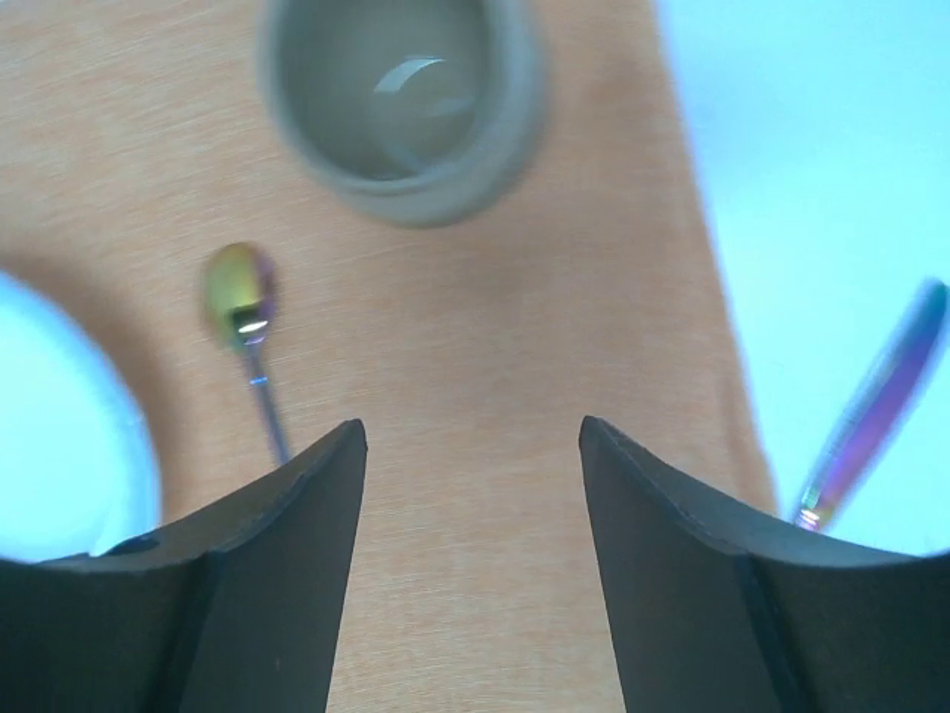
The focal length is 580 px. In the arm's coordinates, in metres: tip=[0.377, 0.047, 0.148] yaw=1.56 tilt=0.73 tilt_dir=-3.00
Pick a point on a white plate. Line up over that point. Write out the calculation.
White plate: pixel (80, 482)
Where the gripper would land: (512, 358)
Error right in the picture: about -0.237 m
Error up in the picture: about -0.072 m
Picture right, in the arm's axes = (cos(yaw), sin(yaw)) = (cos(1.56), sin(1.56)) = (0.011, 1.000)
Picture up, in the arm's axes = (-sin(yaw), cos(yaw)) = (-1.000, 0.011)
Move = error right * picture right + error up * picture up = -0.237 * (0.011, 1.000) + (-0.072) * (-1.000, 0.011) = (0.069, -0.238) m
Target = tip + move = (0.377, 0.047) + (0.069, -0.238) = (0.446, -0.191) m
Length of the move = sqrt(0.069^2 + (-0.238)^2) = 0.248 m
Lined up before moving (within 0.02 m)? 0.248 >= 0.02, so no
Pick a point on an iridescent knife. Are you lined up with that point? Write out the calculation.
Iridescent knife: pixel (885, 394)
Where the gripper would land: (512, 358)
Error right in the picture: about 0.171 m
Error up in the picture: about -0.015 m
Picture right, in the arm's axes = (cos(yaw), sin(yaw)) = (cos(1.56), sin(1.56)) = (0.011, 1.000)
Picture up, in the arm's axes = (-sin(yaw), cos(yaw)) = (-1.000, 0.011)
Move = error right * picture right + error up * picture up = 0.171 * (0.011, 1.000) + (-0.015) * (-1.000, 0.011) = (0.017, 0.171) m
Target = tip + move = (0.377, 0.047) + (0.017, 0.171) = (0.394, 0.218) m
Length of the move = sqrt(0.017^2 + 0.171^2) = 0.172 m
Lined up (within 0.02 m)? 0.172 >= 0.02, so no
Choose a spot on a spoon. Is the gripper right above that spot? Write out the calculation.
Spoon: pixel (239, 271)
Where the gripper would land: (512, 358)
Error right in the picture: about -0.137 m
Error up in the picture: about 0.043 m
Picture right, in the arm's axes = (cos(yaw), sin(yaw)) = (cos(1.56), sin(1.56)) = (0.011, 1.000)
Picture up, in the arm's axes = (-sin(yaw), cos(yaw)) = (-1.000, 0.011)
Move = error right * picture right + error up * picture up = -0.137 * (0.011, 1.000) + 0.043 * (-1.000, 0.011) = (-0.045, -0.137) m
Target = tip + move = (0.377, 0.047) + (-0.045, -0.137) = (0.332, -0.090) m
Length of the move = sqrt((-0.045)^2 + (-0.137)^2) = 0.144 m
Lined up (within 0.02 m)? 0.144 >= 0.02, so no
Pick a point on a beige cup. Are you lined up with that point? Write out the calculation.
Beige cup: pixel (407, 100)
Where the gripper would land: (512, 358)
Error right in the picture: about -0.046 m
Error up in the picture: about 0.117 m
Picture right, in the arm's axes = (cos(yaw), sin(yaw)) = (cos(1.56), sin(1.56)) = (0.011, 1.000)
Picture up, in the arm's axes = (-sin(yaw), cos(yaw)) = (-1.000, 0.011)
Move = error right * picture right + error up * picture up = -0.046 * (0.011, 1.000) + 0.117 * (-1.000, 0.011) = (-0.118, -0.045) m
Target = tip + move = (0.377, 0.047) + (-0.118, -0.045) = (0.259, 0.002) m
Length of the move = sqrt((-0.118)^2 + (-0.045)^2) = 0.126 m
Lined up (within 0.02 m)? 0.126 >= 0.02, so no
